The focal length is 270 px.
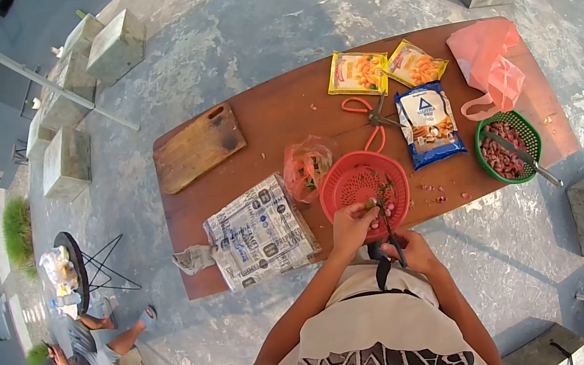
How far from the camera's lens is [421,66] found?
0.734 metres

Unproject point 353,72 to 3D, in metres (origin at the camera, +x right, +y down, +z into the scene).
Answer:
(0.181, -0.346, 0.792)

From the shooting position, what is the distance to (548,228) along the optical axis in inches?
43.98

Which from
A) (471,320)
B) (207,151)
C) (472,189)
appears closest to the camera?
(471,320)

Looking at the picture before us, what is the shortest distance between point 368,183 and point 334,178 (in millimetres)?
100

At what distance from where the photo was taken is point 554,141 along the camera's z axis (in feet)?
1.926

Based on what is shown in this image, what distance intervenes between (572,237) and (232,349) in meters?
2.436

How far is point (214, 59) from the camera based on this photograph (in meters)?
1.890

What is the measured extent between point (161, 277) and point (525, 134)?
2.238 m

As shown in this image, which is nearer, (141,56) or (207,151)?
(207,151)

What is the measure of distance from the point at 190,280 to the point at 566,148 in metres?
1.366

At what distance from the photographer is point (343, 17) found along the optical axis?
165.8 centimetres

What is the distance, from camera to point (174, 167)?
2.978 feet

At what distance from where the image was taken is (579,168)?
1.072 metres

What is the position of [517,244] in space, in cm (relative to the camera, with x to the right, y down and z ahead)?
(131.2, 36.7, 117.6)

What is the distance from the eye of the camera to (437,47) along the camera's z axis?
737 millimetres

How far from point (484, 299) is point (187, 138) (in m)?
1.724

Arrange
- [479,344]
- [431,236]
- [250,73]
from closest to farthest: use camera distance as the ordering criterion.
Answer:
[479,344], [431,236], [250,73]

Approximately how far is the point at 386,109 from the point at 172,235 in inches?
32.78

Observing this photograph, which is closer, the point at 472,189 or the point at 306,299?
the point at 306,299

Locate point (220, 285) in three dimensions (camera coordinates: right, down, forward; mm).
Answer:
(-244, 325, 826)

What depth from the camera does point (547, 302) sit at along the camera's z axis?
1.055 meters
